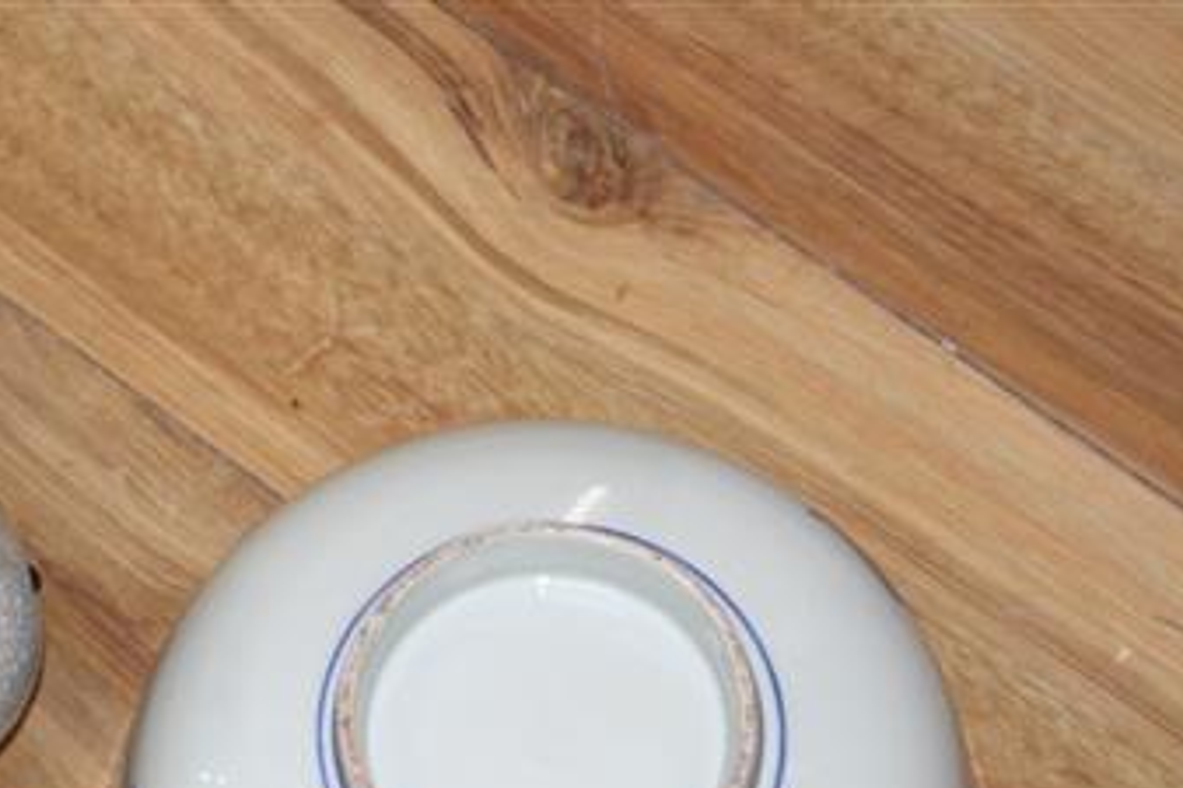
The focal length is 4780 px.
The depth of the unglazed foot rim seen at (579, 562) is 1.28 m.
